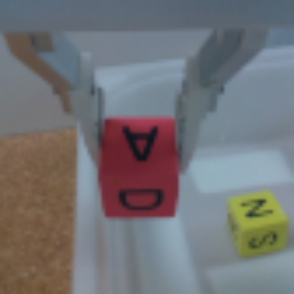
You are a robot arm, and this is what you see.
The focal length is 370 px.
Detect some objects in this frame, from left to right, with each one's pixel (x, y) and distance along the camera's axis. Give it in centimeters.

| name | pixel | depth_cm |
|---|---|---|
| white plastic tray | [246, 145] | 39.5 |
| yellow letter block | [257, 225] | 27.4 |

